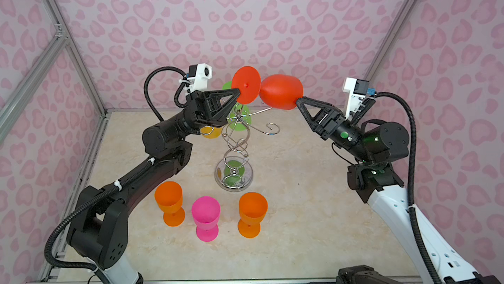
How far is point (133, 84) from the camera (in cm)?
114.3
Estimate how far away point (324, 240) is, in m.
0.858
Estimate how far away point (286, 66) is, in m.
1.091
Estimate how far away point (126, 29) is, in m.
0.967
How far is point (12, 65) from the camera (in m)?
0.734
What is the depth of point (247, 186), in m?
0.975
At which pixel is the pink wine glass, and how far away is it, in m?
(206, 219), 0.730 m
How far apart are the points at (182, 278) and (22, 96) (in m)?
0.689
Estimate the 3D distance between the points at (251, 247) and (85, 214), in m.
0.563
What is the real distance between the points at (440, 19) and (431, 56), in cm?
11.0
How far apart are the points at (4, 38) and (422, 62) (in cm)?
126.2
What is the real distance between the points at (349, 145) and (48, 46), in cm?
95.2
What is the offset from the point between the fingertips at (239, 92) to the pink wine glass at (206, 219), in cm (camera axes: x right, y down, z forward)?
-7.3, 32.3, 19.0
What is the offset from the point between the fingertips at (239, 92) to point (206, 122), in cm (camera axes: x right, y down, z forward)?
-6.8, 6.1, 3.4
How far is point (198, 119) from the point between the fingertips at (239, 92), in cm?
10.1
